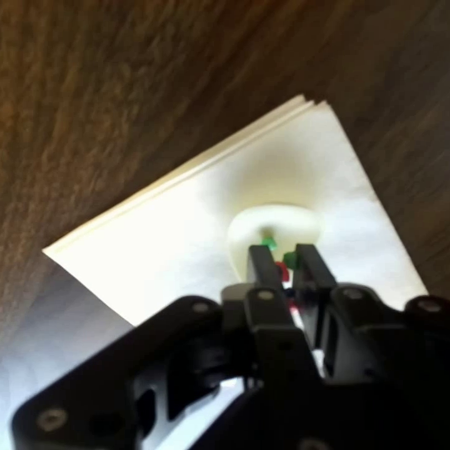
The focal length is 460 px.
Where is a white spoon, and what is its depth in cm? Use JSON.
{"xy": [289, 219], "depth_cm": 17.9}
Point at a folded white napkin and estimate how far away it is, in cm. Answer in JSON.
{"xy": [169, 250], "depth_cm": 19.2}
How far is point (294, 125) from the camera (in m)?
0.153
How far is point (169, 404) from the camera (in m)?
0.111
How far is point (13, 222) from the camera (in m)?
0.181
